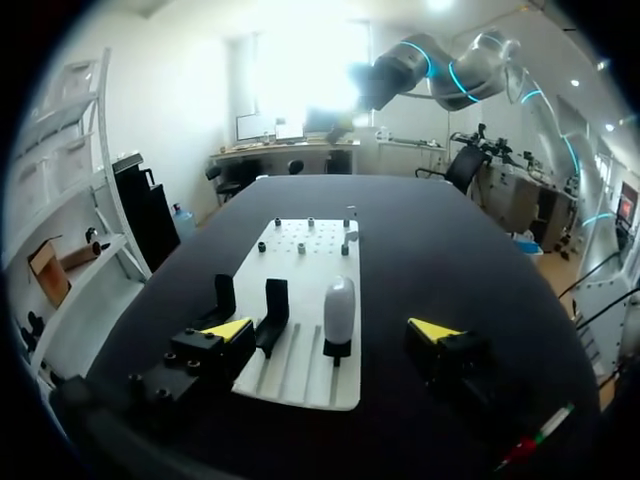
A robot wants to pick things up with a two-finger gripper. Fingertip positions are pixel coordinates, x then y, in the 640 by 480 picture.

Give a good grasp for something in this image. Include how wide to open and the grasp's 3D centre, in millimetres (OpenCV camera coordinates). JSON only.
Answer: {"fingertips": [[339, 242], [360, 254]], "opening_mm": 40, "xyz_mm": [27, 5, 286]}

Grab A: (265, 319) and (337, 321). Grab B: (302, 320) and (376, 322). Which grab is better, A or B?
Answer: B

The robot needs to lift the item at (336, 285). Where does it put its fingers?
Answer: [[309, 323], [368, 323]]

